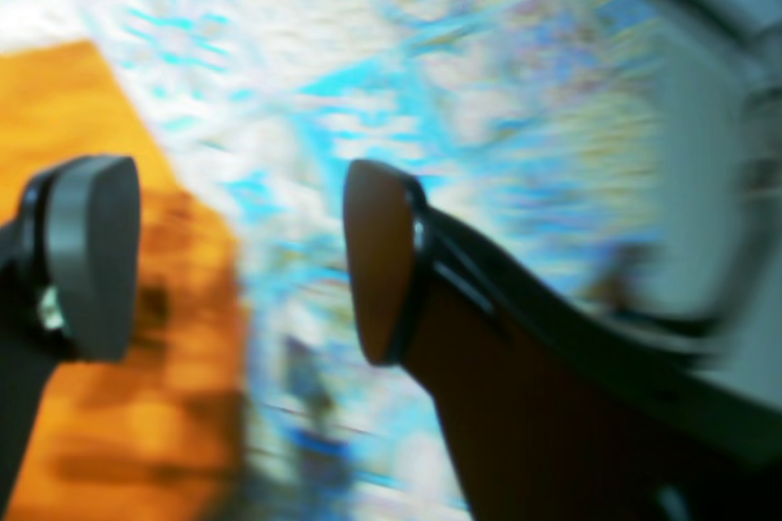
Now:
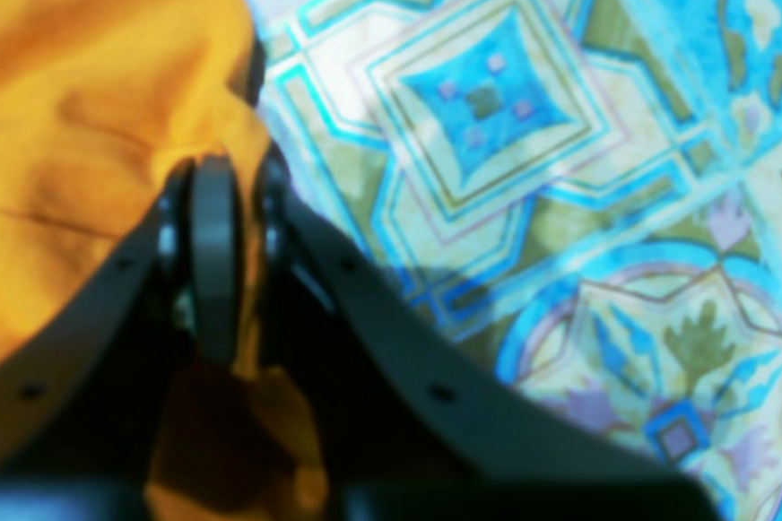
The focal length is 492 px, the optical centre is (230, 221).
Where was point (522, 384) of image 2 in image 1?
[265, 345]
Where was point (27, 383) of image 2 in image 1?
on the gripper
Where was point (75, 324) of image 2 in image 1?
on the gripper
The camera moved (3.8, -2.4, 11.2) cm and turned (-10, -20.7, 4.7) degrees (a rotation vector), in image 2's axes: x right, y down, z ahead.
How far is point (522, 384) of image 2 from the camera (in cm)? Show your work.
Match in image 1: (265, 345)
Lens distortion: small
With the camera's turn undone = (265, 345) rotated by (10, 20.7, -4.7) degrees = (461, 252)
Disparity in y = 252 - 384 = -132 px
Pixels from centre = 252 - 221 = 31 px
Depth = (focal length · move down - pixels from centre · move ahead) / disparity = (492 · (-2.4) - 31 · 11.2) / (-132) = (-1180.8 - 347.2) / (-132) = -1528 / (-132) = 11.6 cm
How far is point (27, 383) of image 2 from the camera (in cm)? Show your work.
Match in image 1: it moves with the camera, so can't triangulate
Estimated depth ≈ 6.1 cm
